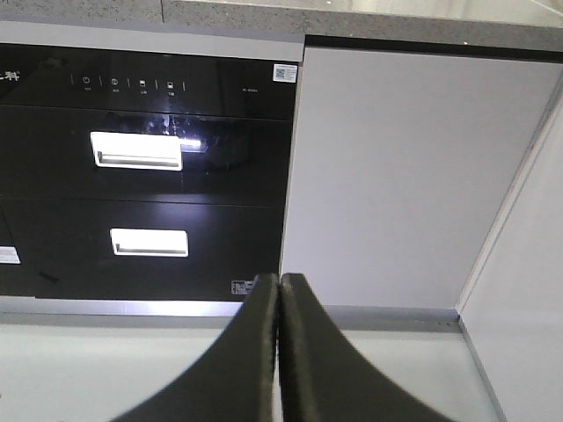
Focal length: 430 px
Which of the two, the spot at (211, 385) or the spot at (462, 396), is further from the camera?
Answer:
The spot at (462, 396)
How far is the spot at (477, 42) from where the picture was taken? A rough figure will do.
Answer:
29in
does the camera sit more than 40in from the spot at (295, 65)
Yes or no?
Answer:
No
